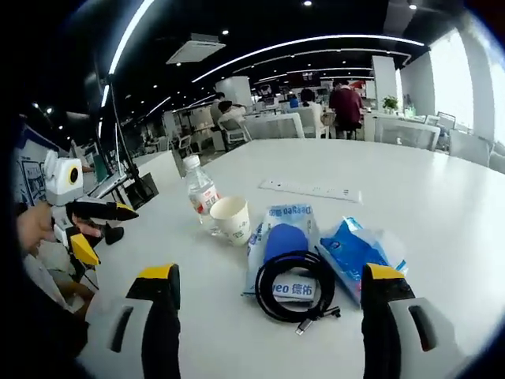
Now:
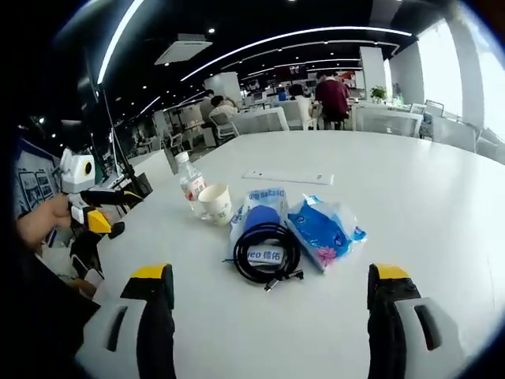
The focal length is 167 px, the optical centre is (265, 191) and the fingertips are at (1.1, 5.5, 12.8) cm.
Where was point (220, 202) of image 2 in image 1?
[237, 220]
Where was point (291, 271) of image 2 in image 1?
[326, 308]
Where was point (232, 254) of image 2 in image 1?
[253, 286]
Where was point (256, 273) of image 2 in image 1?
[283, 311]
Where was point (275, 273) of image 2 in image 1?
[308, 312]
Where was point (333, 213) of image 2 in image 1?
[375, 241]
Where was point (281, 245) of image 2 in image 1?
[312, 276]
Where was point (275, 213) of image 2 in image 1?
[302, 234]
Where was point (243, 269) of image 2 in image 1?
[267, 305]
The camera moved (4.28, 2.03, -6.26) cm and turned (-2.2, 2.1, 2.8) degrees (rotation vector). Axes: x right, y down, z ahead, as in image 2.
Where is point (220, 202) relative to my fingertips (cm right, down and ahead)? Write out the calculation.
Match in image 1: (237, 220)
Lens distortion: small
Corrected for the turn = (237, 220) rotated by (2.2, -2.1, -2.8) degrees = (232, 215)
Disparity in y = 215 − 202 = 13 px
Pixels from centre = 215 − 191 = 24 px
Depth = (focal length × move down − pixels from centre × move ahead) / disparity = (167 × 2.03 − 24 × (-6.26)) / 13 = (339.01 − (-150.24)) / 13 = 489.25 / 13 = 37.6 cm
Right of the camera ≈ -10.5 cm
Down from the camera ≈ 2.6 cm
Offset = (right, down, depth) − fingertips = (-10.5, 2.6, 37.6) − (1.1, 5.5, 12.8) = (-11.6, -2.9, 24.8) cm
Is that point where the fingertips would close? no
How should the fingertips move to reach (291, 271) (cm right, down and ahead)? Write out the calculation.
Match in image 1: (326, 308)
Lens distortion: too large to triangulate
Estimated depth ≈ 25.8 cm
Right of the camera ≈ 4.4 cm
Down from the camera ≈ 13.5 cm
Offset = (right, down, depth) − fingertips = (4.4, 13.5, 25.8) − (1.1, 5.5, 12.8) = (3.3, 8.0, 13.0) cm
Is that point where the fingertips would close? no
